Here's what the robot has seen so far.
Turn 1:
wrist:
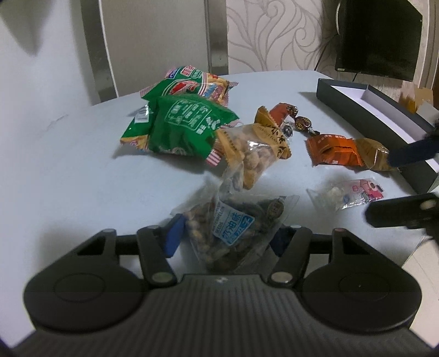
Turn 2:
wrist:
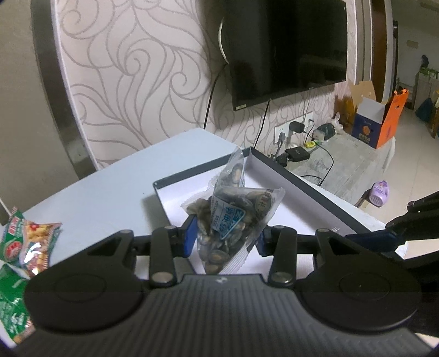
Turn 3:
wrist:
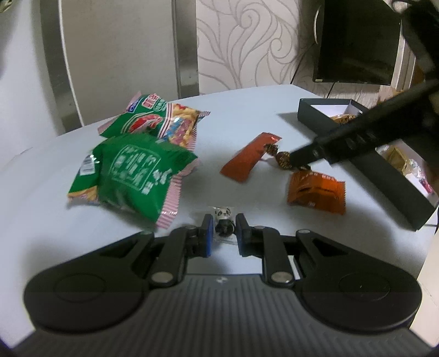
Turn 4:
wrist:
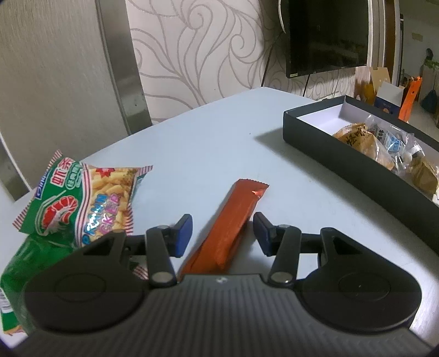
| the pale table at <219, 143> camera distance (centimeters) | 27 |
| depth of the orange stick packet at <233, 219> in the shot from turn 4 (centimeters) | 15 |
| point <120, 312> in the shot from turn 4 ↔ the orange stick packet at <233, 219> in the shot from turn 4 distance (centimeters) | 12 |
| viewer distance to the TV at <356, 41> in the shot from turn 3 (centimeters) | 59 |
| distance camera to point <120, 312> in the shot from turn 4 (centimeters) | 4 |
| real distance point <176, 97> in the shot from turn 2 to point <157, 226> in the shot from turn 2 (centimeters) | 42 |
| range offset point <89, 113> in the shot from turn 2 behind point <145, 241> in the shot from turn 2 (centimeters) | 33 |
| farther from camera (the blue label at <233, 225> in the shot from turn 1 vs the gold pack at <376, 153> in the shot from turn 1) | gold pack |
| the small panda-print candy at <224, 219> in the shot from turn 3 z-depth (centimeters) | 13 |
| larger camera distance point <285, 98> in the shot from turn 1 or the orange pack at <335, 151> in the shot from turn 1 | point <285, 98> in the shot from turn 1 |
